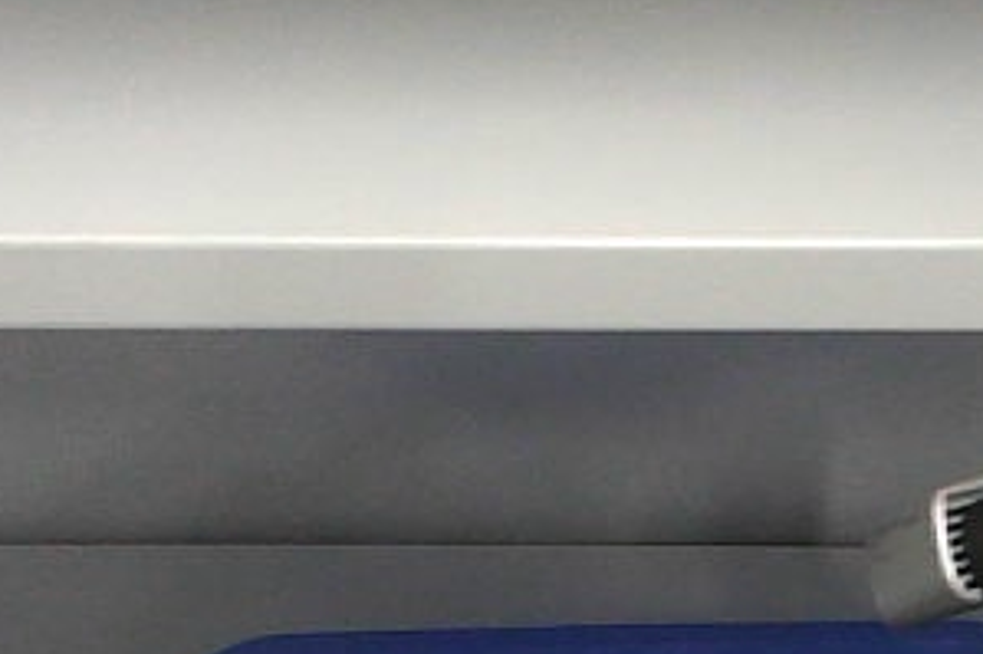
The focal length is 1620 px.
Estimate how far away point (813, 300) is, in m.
0.312
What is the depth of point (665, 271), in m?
0.310
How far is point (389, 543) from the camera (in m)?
0.746
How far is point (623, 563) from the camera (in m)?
0.730
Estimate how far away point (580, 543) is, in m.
0.751
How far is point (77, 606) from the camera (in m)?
0.698
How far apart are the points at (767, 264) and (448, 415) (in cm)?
43.2
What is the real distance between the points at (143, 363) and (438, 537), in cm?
15.6
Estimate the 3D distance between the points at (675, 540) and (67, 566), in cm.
27.6
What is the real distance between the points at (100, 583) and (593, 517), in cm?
22.4
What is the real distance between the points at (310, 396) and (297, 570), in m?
0.078
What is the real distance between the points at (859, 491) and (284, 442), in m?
0.264
